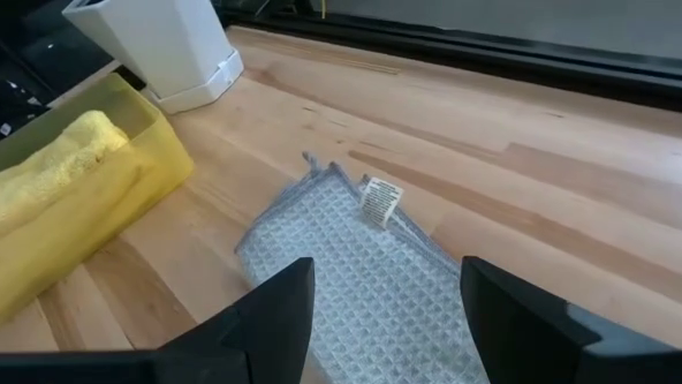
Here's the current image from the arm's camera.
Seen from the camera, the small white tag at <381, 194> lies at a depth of 281 mm.
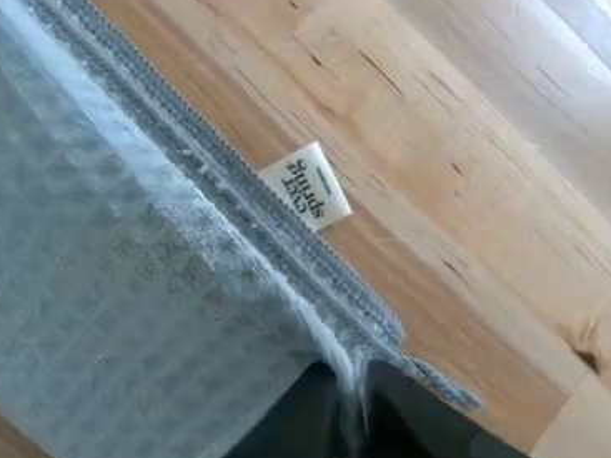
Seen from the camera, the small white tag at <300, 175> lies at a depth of 170 mm.
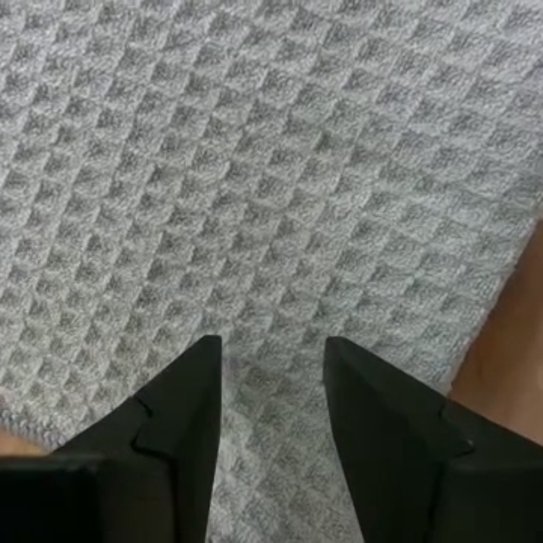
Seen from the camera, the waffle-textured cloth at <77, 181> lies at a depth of 96 mm.
